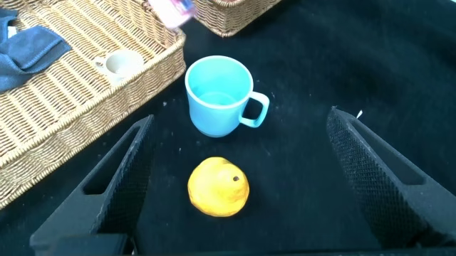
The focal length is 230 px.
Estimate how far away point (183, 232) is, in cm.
27.6
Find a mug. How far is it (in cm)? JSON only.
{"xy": [121, 65], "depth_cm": 33.9}
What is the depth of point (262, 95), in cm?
27.5
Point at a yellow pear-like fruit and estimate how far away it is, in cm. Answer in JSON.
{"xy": [219, 189], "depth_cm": 24.2}
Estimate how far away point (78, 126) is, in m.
0.28
